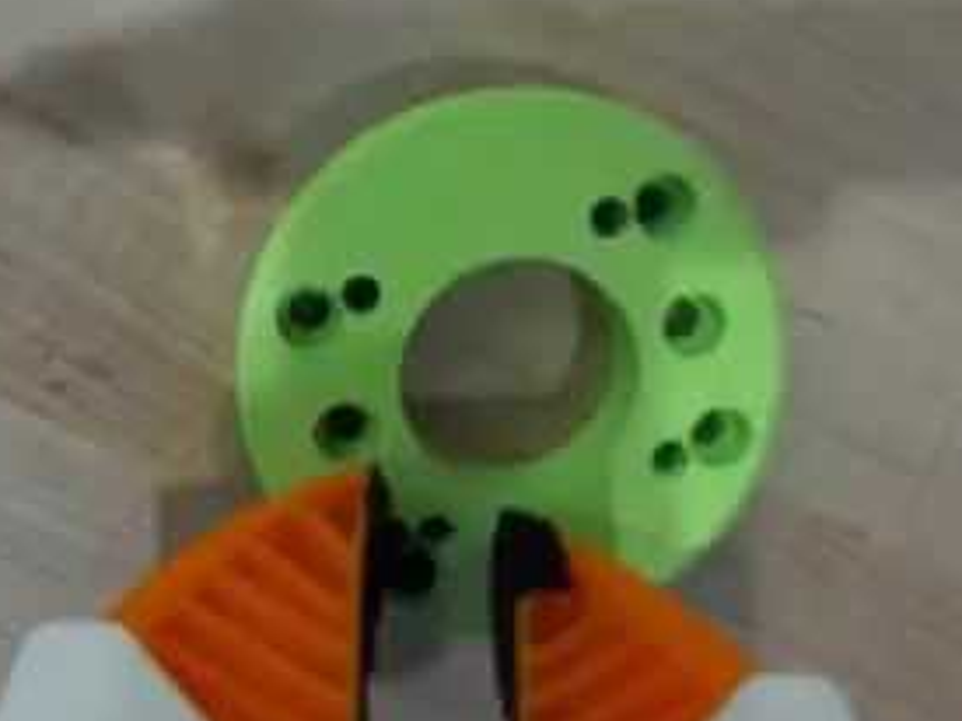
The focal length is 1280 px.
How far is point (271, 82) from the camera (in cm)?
20.5
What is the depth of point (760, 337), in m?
0.196
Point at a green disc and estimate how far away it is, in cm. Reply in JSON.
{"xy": [508, 173], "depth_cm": 18.9}
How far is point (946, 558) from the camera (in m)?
0.236
